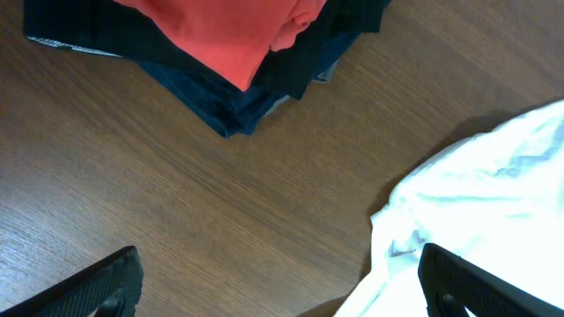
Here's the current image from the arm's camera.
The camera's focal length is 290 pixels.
[INFO] the shirt sleeve near (493, 194) forward separation from the jaw tips along the tool axis (millimeters): 186
[INFO] required lateral move for the shirt sleeve near (493, 194): right
